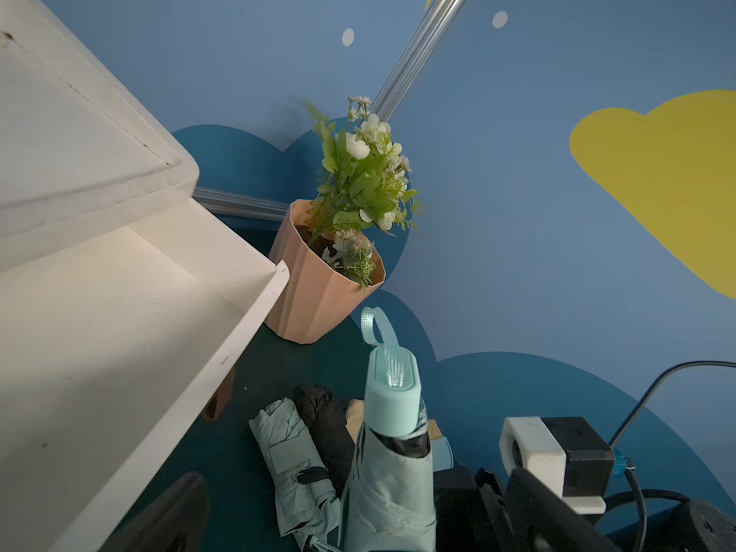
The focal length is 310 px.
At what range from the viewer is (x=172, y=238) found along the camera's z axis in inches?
11.30

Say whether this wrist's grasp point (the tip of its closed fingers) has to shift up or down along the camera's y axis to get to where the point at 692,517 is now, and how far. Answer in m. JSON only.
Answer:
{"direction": "down", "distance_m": 0.085}

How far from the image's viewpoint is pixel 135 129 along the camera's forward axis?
0.252m

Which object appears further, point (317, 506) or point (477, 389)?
point (477, 389)

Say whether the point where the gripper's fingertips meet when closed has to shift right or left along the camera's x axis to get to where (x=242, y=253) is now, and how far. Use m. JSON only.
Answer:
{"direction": "left", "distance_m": 0.117}

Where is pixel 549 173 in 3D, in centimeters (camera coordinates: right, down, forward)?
(31.9, -16.7, 56.4)

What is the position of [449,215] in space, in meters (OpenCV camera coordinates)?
(0.172, -0.118, 0.673)

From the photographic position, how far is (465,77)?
0.647m

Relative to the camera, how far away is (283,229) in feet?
1.604

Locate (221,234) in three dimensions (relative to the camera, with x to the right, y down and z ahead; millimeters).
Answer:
(-137, -35, 286)

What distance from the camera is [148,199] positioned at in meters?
0.220

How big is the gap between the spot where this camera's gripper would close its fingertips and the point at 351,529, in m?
0.106

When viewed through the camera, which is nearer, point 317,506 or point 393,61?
point 317,506

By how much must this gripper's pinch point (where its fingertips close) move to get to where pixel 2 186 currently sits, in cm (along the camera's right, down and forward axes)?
(-18.3, -9.8, 6.1)

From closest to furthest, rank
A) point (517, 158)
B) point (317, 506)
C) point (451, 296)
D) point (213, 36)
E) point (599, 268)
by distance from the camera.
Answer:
point (317, 506)
point (213, 36)
point (599, 268)
point (517, 158)
point (451, 296)

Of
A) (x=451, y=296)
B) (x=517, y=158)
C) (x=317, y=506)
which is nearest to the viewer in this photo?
(x=317, y=506)

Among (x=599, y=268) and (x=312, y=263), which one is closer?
(x=312, y=263)

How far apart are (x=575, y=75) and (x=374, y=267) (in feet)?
1.456

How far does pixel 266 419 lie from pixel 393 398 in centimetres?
30.6

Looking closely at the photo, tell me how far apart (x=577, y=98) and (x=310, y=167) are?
21.01 inches

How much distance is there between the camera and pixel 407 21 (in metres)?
0.639

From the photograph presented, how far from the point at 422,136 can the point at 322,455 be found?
2.048 feet

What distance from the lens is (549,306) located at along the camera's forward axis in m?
0.570

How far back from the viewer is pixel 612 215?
0.514 metres

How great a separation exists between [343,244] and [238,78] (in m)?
0.300

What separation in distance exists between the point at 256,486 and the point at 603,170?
666 millimetres

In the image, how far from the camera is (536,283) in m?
0.581
